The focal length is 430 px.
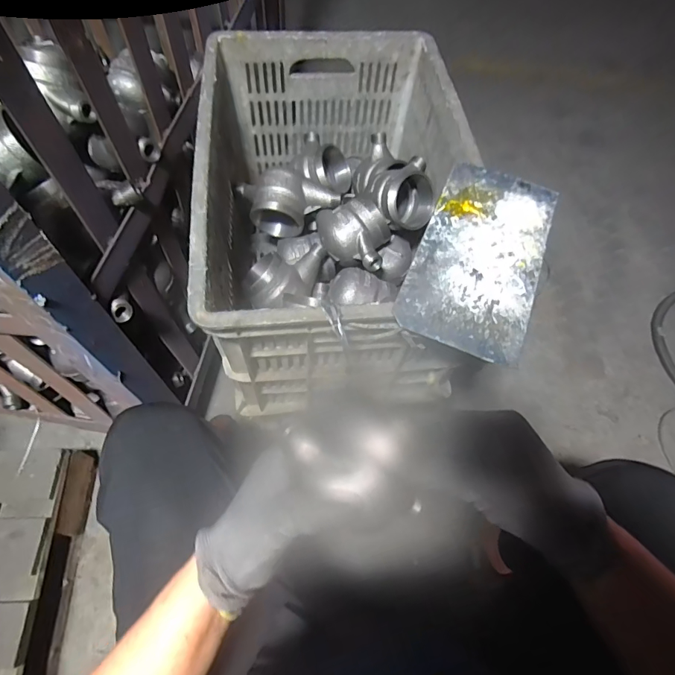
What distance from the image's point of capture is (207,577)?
0.272m

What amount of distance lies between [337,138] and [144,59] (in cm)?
33.2

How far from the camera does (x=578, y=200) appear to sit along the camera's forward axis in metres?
1.170

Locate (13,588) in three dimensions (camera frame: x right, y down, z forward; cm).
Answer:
(-44.7, 34.6, 58.7)

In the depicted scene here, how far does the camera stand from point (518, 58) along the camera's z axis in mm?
1484

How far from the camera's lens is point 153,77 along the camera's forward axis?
1.620ft

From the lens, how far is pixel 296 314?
0.379 meters

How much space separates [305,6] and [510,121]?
878 millimetres

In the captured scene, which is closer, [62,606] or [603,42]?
[62,606]

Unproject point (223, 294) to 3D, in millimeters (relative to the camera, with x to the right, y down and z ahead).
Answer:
(-129, -49, 484)

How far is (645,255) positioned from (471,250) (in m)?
0.954

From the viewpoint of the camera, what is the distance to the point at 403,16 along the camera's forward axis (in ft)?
5.087

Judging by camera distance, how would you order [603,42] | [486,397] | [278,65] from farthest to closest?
1. [603,42]
2. [486,397]
3. [278,65]

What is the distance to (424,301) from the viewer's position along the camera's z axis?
39.2cm

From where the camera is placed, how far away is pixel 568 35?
1.400 metres

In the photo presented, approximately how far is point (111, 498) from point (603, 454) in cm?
88.0

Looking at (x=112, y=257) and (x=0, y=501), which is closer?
(x=112, y=257)

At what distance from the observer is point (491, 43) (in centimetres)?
149.7

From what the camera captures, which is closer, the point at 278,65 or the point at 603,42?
the point at 278,65

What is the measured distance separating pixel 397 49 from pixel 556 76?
1146mm

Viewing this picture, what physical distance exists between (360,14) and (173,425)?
172.4cm

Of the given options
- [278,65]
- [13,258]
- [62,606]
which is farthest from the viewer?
[62,606]

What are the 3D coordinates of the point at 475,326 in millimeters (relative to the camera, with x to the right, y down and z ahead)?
(124, -10, 383)
